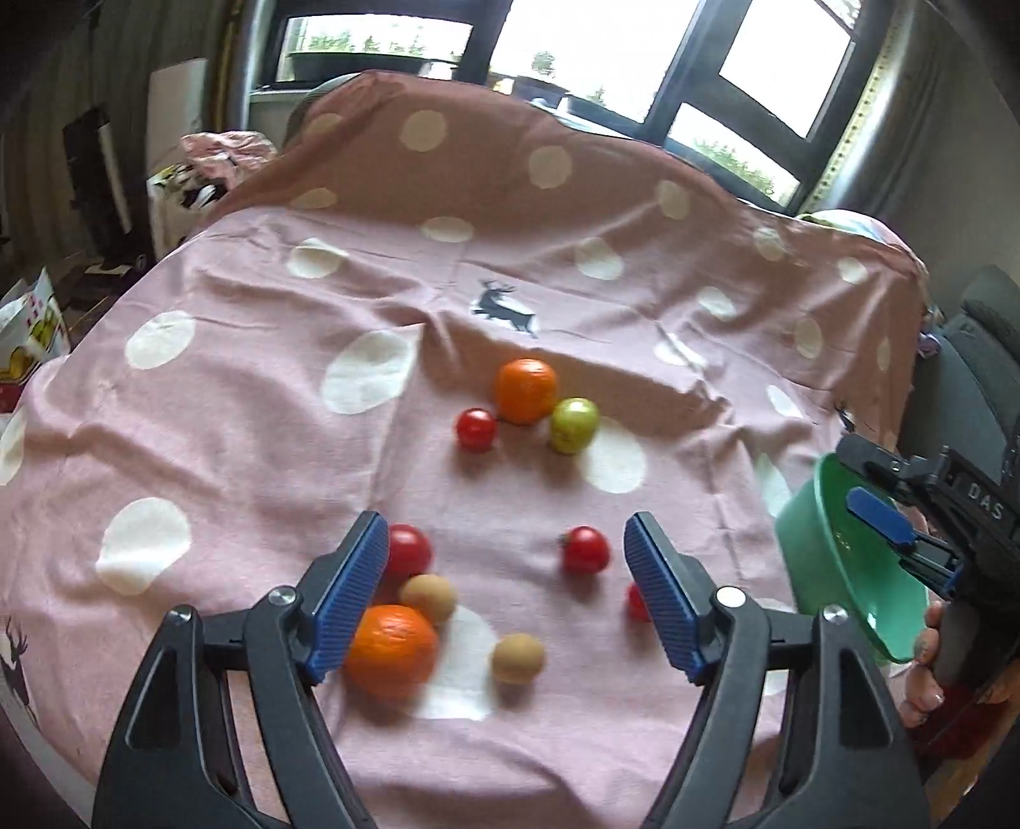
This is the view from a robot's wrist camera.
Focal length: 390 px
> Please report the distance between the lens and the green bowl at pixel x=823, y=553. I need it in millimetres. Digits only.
176
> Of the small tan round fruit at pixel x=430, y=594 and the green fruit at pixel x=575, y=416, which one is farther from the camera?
green fruit
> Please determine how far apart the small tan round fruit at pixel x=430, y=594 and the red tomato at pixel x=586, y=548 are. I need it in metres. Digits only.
0.087
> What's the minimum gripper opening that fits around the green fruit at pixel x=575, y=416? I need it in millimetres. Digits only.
33
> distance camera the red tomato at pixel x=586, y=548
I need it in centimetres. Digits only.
20.0
